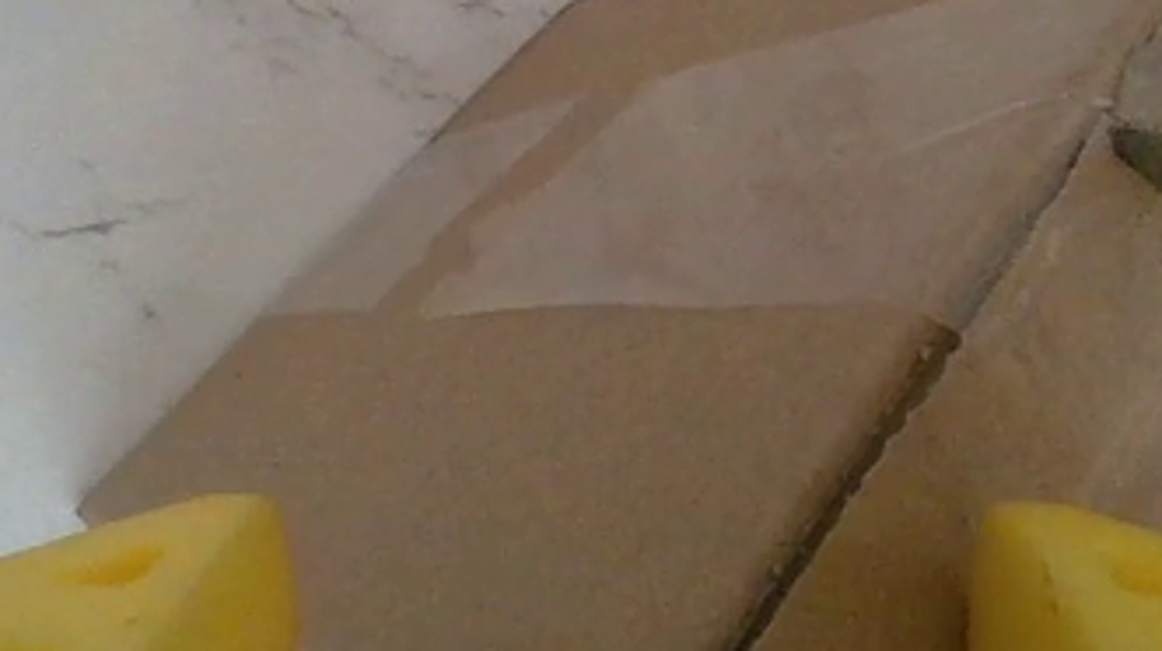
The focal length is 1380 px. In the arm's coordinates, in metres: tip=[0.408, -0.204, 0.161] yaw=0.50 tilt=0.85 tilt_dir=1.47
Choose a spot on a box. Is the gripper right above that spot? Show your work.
Box: pixel (778, 274)
Going straight down, the gripper lands at: (628, 574)
Gap right in the image ≈ 0.021 m
Gap up in the image ≈ 0.023 m
Image right, in the arm's axes = (cos(yaw), sin(yaw)) = (cos(0.50), sin(0.50)) = (0.878, 0.479)
Image up, in the arm's axes = (-sin(yaw), cos(yaw)) = (-0.479, 0.878)
Move = gap right × image right + gap up × image up = 0.021 × (0.878, 0.479) + 0.023 × (-0.479, 0.878) = (0.007, 0.030) m
Goal = tip + move = (0.408, -0.204) + (0.007, 0.030) = (0.415, -0.174) m
Length of the move = √(0.007² + 0.030²) = 0.031 m
Lined up (within 0.02 m)? 0.031 ≥ 0.02, so no
